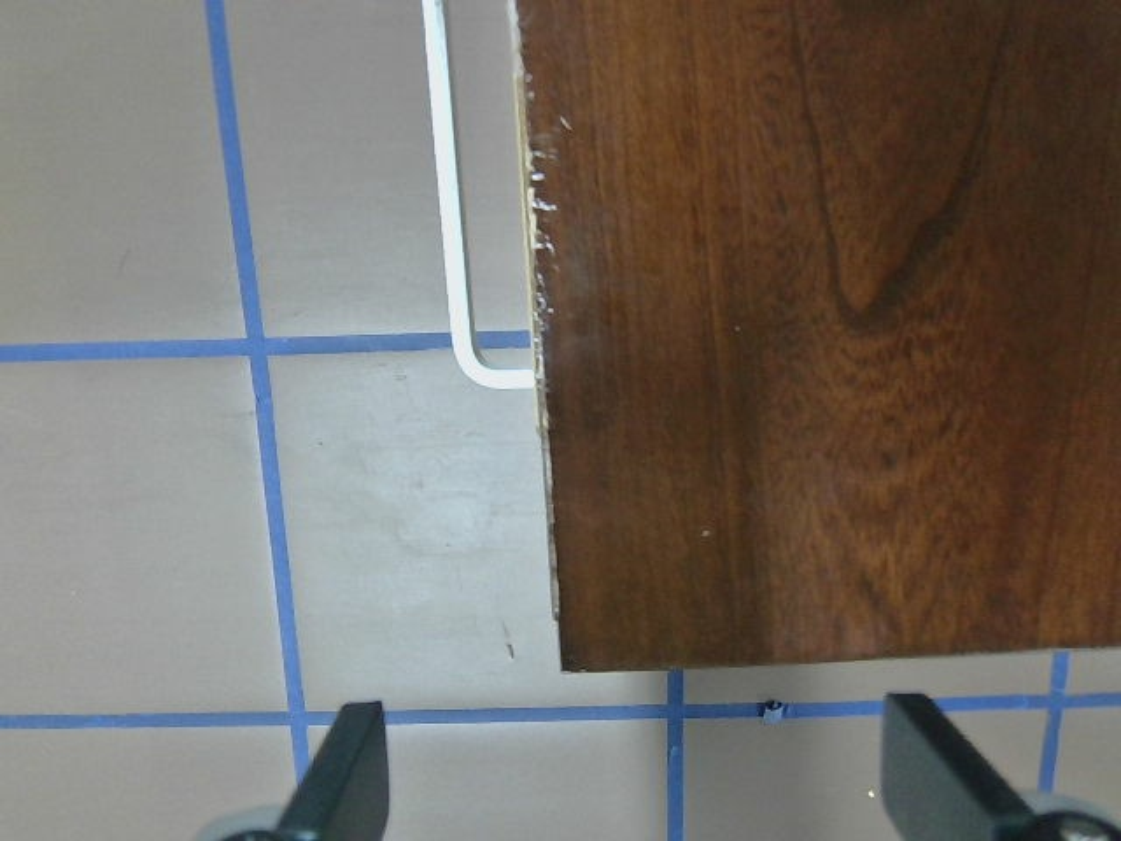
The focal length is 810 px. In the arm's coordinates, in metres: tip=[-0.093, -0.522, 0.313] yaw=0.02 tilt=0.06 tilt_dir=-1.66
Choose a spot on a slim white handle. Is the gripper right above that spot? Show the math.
Slim white handle: pixel (496, 377)
Where the gripper would land: (607, 538)
Offset right in the picture ≈ -0.040 m
Offset up in the picture ≈ 0.048 m
Picture right, in the arm's axes = (cos(yaw), sin(yaw)) = (cos(0.02), sin(0.02)) = (1.000, 0.020)
Picture up, in the arm's axes = (-sin(yaw), cos(yaw)) = (-0.020, 1.000)
Move = offset right · picture right + offset up · picture up = -0.040 · (1.000, 0.020) + 0.048 · (-0.020, 1.000) = (-0.041, 0.047) m
Goal = tip + move = (-0.093, -0.522) + (-0.041, 0.047) = (-0.134, -0.475) m
Length of the move = √((-0.041)² + 0.047²) = 0.062 m
Lined up (within 0.02 m)? 0.062 ≥ 0.02, so no
